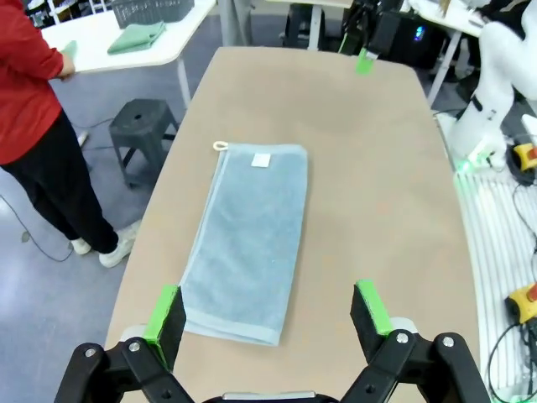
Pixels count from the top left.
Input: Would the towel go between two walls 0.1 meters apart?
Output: No.
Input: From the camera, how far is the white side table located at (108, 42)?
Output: 0.93 meters.
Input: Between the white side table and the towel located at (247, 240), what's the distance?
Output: 0.99 meters.
